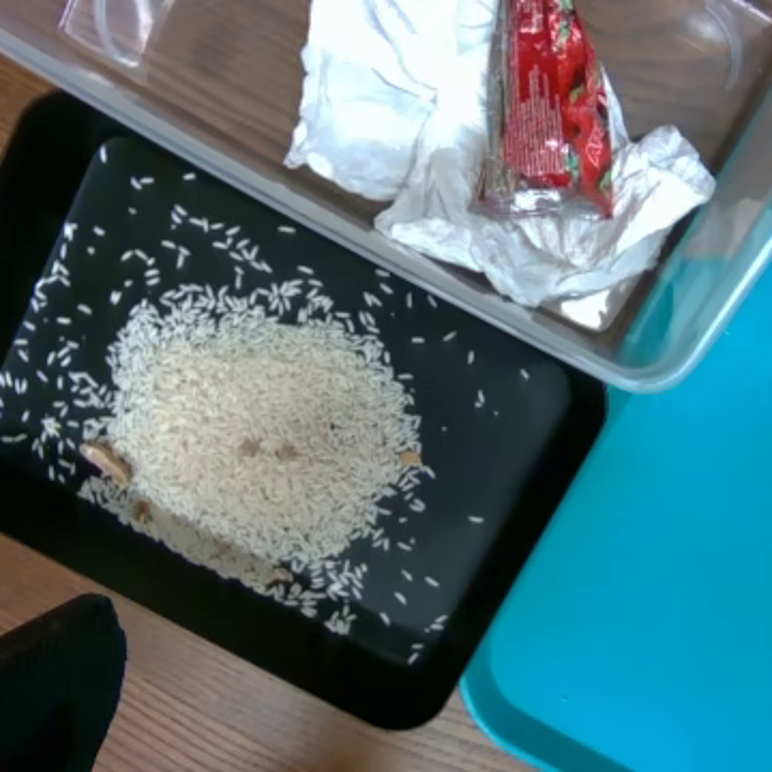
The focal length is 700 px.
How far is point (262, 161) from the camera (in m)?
0.315
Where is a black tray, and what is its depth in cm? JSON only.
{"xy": [354, 672], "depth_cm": 33.1}
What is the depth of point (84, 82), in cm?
24.1
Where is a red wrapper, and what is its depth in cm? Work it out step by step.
Pixel: (545, 174)
Edges: (487, 108), (607, 108)
Span in the image = 607 - 487 = 120 px
Real span ≈ 4.8 cm
Distance = focal length · real span / span in the image = 700 · 4.8 / 120 = 28.0 cm
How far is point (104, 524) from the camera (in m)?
0.336
